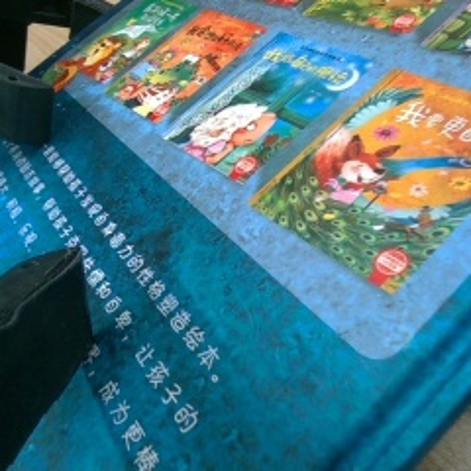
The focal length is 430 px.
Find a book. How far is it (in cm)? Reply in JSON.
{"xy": [246, 120], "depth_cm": 12.0}
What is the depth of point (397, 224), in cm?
8.5
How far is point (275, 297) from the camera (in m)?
0.09
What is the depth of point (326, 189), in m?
0.10
